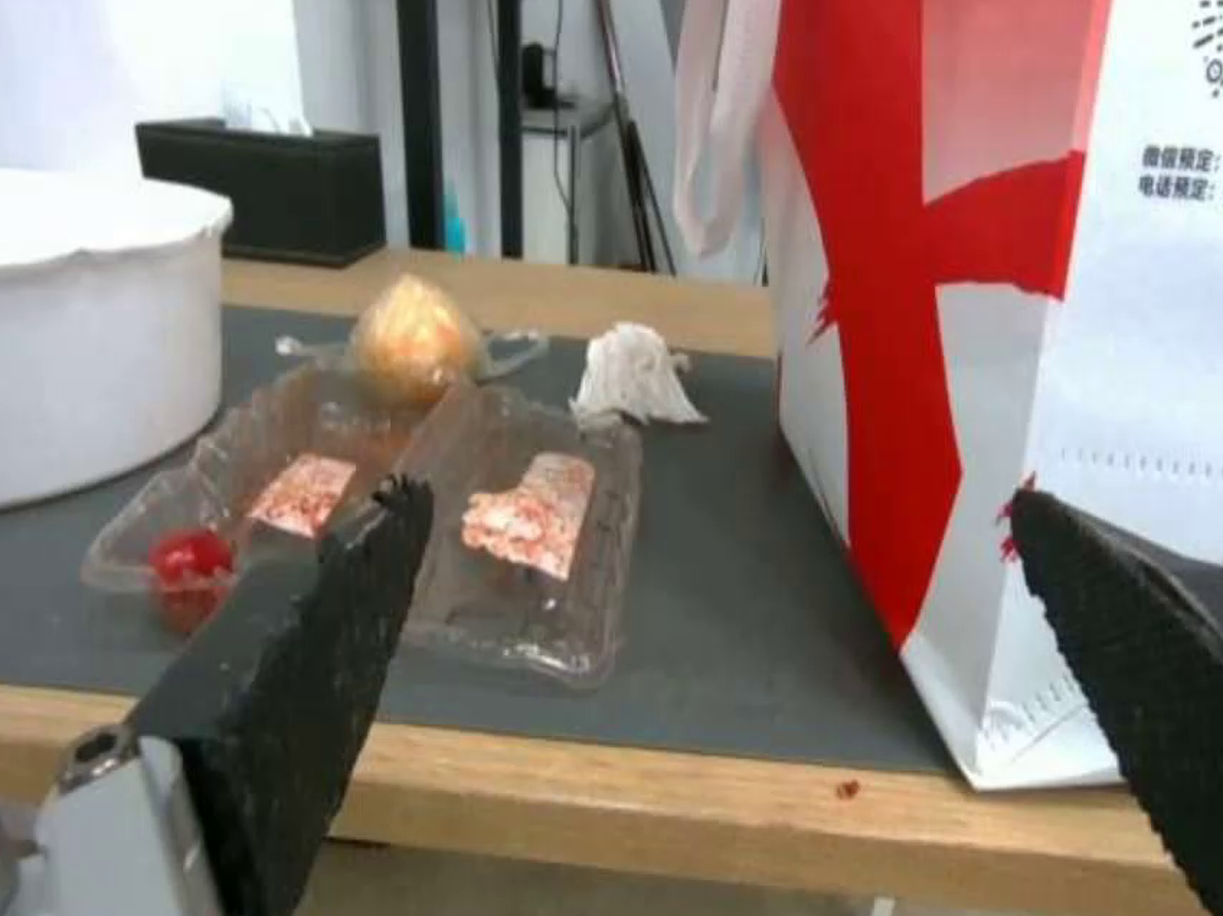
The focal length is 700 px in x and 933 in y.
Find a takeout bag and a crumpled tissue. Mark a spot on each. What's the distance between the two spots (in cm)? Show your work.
Takeout bag: at (1127, 317), depth ≈ 22.1 cm
Crumpled tissue: at (631, 376), depth ≈ 53.6 cm
Difference across the image ≈ 17.5 cm
Depth difference = 53.6 − 22.1 = 31.5 cm
Straight-line distance = √(difference across the image² + depth difference²) = √(17.5² + 31.5²) = 36.0 cm
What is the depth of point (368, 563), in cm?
11.4
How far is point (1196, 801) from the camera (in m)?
0.08
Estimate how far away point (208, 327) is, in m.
0.41
